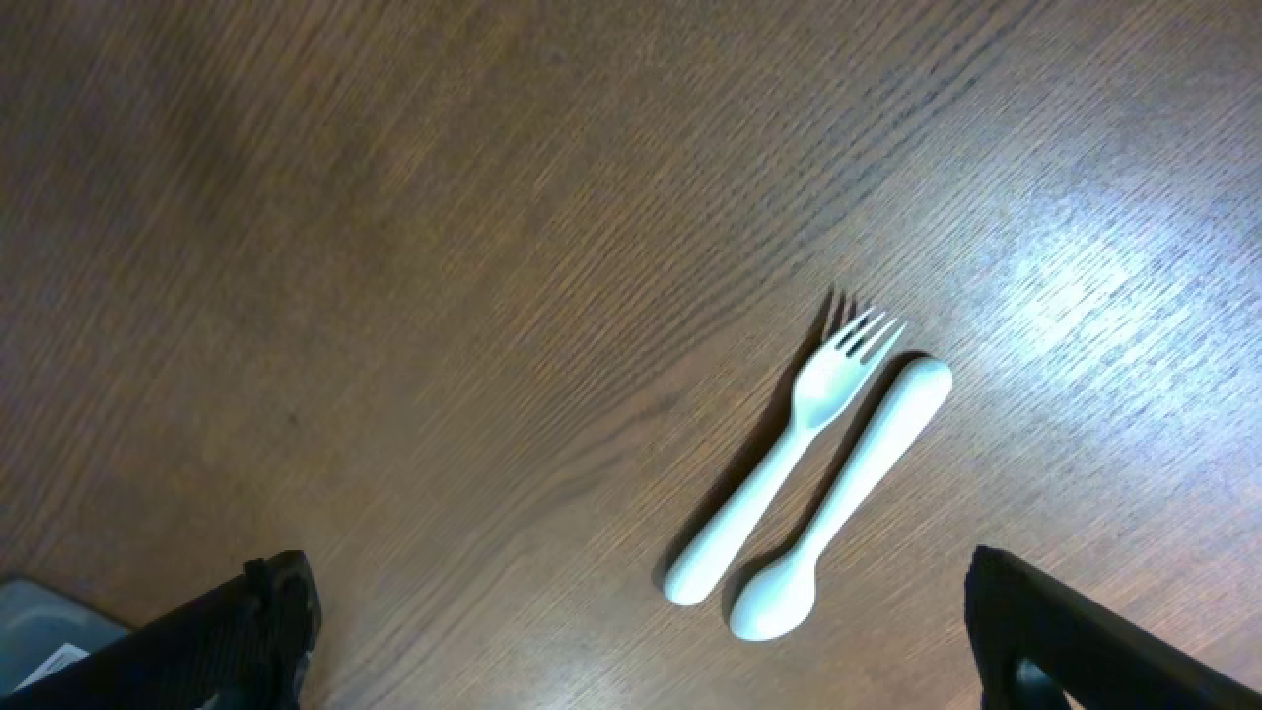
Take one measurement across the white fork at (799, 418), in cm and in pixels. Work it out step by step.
True size ≈ 15.4 cm
Edge pixels: (668, 596), (878, 314)
Size in the image = √((878 - 668)² + (596 - 314)²) = 352 px
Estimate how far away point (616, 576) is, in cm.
29.6
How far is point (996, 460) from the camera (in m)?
0.274
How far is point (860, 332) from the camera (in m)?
0.252
